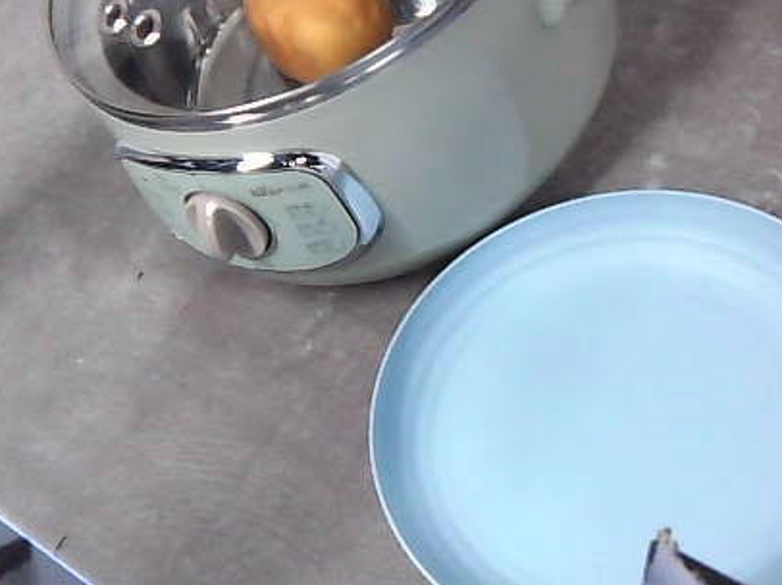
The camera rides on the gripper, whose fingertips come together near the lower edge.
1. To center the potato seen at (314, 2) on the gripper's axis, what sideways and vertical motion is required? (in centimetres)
left by 1.2, then up by 9.5
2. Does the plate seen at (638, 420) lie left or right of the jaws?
right
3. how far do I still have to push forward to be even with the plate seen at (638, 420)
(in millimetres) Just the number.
213
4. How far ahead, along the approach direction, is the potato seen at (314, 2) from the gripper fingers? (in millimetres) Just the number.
310
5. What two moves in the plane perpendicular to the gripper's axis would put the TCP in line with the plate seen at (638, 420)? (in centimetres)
right by 12.1, then down by 6.6
